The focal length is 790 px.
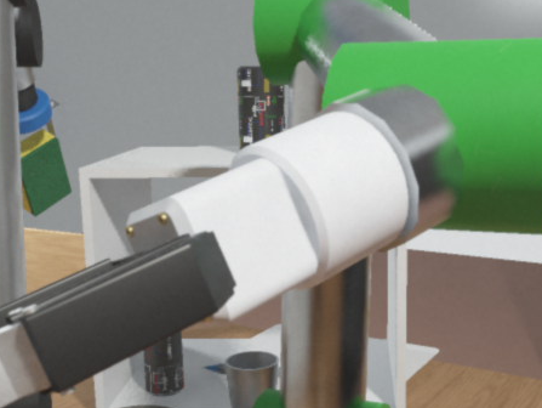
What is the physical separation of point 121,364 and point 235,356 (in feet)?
0.71

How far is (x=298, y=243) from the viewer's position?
1.097 feet

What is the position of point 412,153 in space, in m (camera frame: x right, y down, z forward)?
(0.065, -0.023, 0.362)

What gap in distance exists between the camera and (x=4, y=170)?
2.853 feet

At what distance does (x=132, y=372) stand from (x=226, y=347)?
0.17 m

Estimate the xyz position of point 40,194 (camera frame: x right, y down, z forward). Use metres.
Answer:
(-0.351, -0.013, 1.234)

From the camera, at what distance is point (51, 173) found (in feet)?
4.04

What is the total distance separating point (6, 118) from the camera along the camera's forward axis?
2.881 ft

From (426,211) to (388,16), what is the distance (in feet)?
0.69

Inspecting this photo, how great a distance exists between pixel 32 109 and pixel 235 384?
490mm

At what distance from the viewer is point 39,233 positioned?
2325mm

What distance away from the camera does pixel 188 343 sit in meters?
1.30

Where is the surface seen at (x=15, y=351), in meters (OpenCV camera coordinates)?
(-0.077, 0.045, 0.243)

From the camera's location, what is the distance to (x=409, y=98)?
382 millimetres

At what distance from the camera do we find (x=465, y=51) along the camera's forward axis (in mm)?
398

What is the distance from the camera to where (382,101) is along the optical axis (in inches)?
14.88
